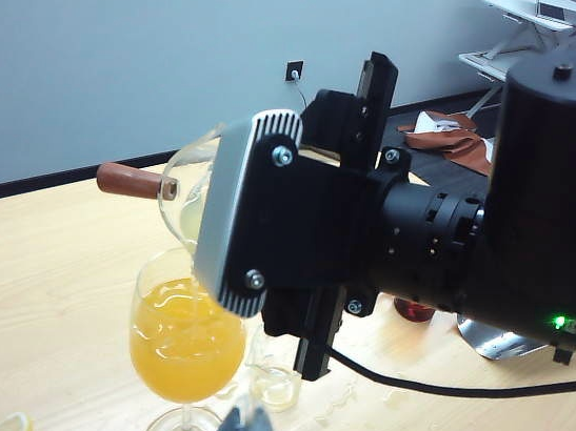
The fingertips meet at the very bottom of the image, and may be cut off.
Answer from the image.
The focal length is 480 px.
> What's the horizontal offset of the goblet @ <185, 342> from the tool tip in this view? Give it in cm. No need to be exact. Return JSON. Count left as positive.
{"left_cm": 6}
> How far must I push the gripper forward so the fingertips line up with the goblet @ <185, 342>? Give it in cm. No need to be exact. Return JSON.
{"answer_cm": 16}
